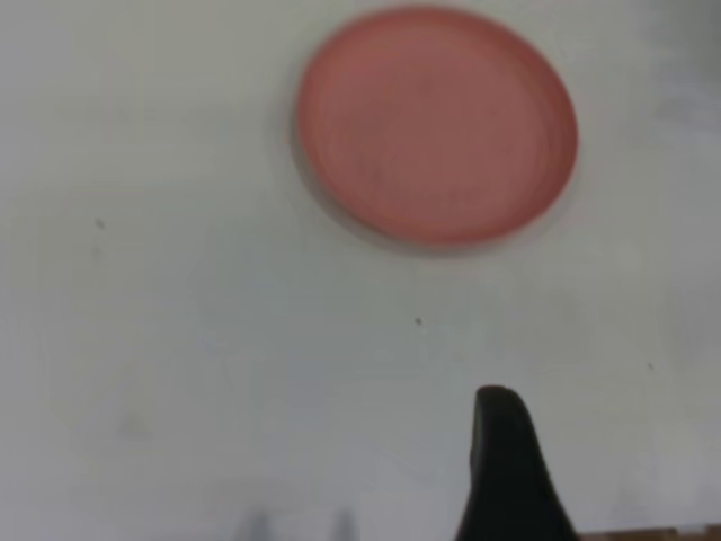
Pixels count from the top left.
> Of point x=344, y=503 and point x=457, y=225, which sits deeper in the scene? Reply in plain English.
Point x=457, y=225 is further.
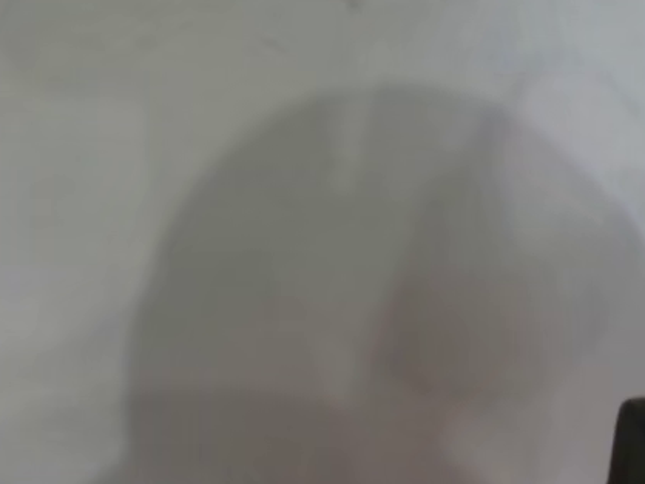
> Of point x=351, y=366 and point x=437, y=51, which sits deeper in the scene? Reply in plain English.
Point x=437, y=51 is further.
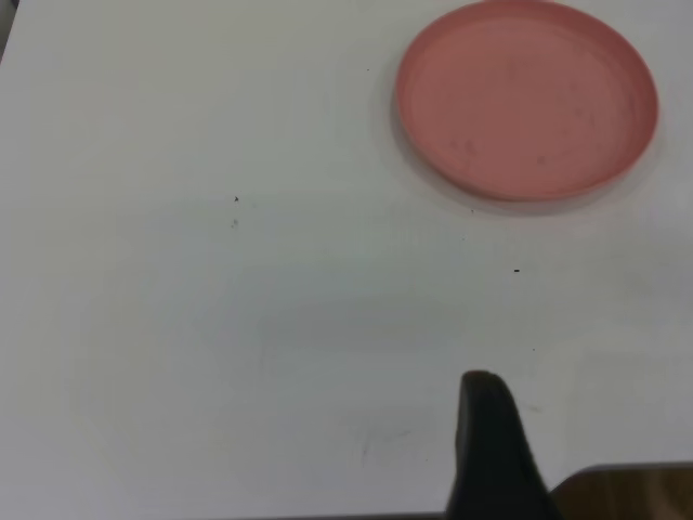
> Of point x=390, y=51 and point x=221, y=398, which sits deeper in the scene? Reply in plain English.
Point x=390, y=51 is further.
